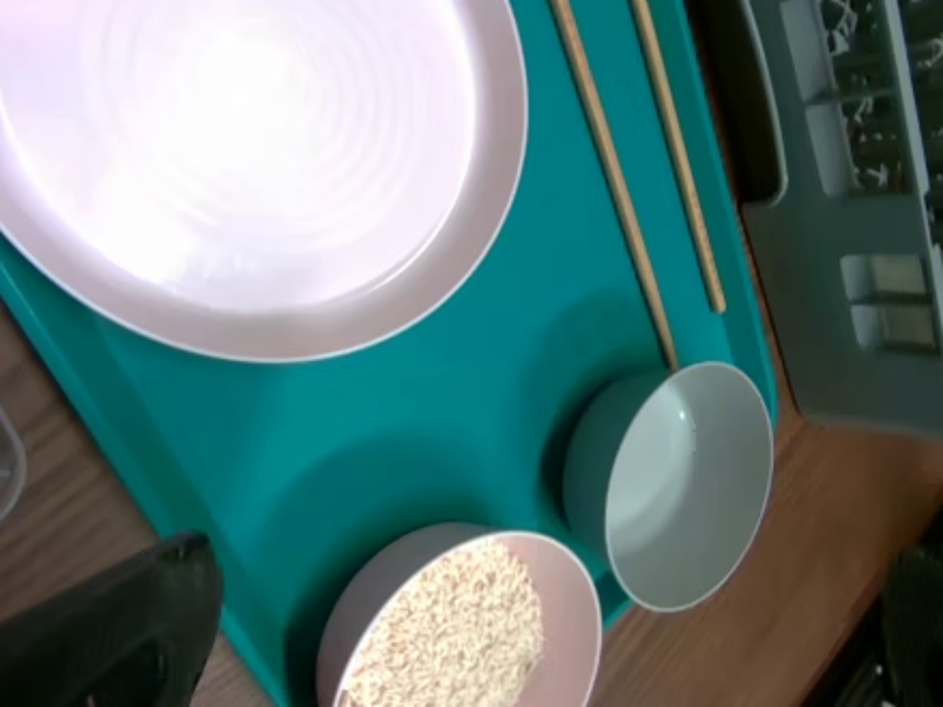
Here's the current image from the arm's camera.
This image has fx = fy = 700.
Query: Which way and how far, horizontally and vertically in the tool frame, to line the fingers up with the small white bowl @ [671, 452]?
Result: right by 63 millimetres; down by 161 millimetres
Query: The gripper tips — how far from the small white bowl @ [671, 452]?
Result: about 298 millimetres
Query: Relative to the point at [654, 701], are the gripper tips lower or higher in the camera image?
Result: higher
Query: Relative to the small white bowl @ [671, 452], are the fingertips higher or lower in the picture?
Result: lower
